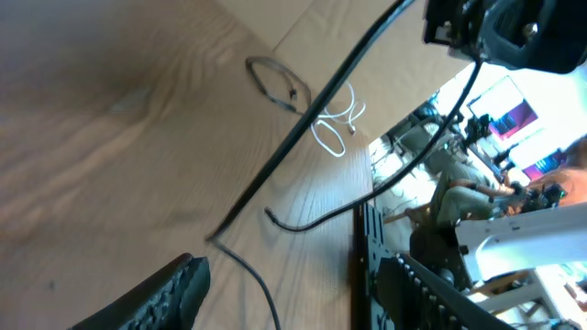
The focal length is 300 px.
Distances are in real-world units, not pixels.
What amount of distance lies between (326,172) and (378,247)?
18.2 centimetres

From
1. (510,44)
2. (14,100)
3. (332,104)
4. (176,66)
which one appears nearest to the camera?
(510,44)

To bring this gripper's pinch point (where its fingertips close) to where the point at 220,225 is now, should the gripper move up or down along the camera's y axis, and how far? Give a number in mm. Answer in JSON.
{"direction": "down", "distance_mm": 38}

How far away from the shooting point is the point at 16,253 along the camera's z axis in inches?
8.96

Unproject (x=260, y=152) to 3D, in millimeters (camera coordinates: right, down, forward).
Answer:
(-60, -22, 515)

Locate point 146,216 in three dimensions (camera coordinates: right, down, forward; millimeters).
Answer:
(-157, 54, 313)

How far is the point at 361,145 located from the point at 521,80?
7.436ft

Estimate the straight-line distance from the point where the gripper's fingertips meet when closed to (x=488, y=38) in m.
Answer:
0.14

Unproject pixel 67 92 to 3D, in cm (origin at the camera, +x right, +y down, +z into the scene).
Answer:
(-25.9, -8.3, 33.5)

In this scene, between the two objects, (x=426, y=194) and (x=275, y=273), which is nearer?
(x=275, y=273)

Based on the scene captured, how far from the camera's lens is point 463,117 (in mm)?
2183

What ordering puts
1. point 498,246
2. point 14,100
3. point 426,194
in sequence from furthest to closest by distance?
point 426,194 > point 498,246 > point 14,100

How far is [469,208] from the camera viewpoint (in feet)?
5.58

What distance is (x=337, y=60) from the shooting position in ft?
2.67

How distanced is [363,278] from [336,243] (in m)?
0.07

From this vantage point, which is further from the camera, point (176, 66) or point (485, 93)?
point (485, 93)

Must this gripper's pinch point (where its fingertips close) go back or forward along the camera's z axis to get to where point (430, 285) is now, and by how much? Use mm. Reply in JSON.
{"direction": "back", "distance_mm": 23}

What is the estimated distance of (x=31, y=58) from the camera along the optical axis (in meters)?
0.33

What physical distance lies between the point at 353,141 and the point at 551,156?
8.937ft

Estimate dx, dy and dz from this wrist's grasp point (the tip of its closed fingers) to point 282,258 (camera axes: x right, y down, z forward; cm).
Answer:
(-1.8, 9.3, 31.3)

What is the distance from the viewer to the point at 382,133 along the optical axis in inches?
36.63

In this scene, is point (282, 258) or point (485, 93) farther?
point (485, 93)

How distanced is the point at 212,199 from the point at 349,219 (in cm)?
29.9

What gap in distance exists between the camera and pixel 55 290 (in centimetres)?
23.0

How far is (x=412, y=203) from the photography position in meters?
2.96

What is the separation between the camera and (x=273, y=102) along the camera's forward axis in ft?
2.15

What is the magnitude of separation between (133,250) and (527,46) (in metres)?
0.34
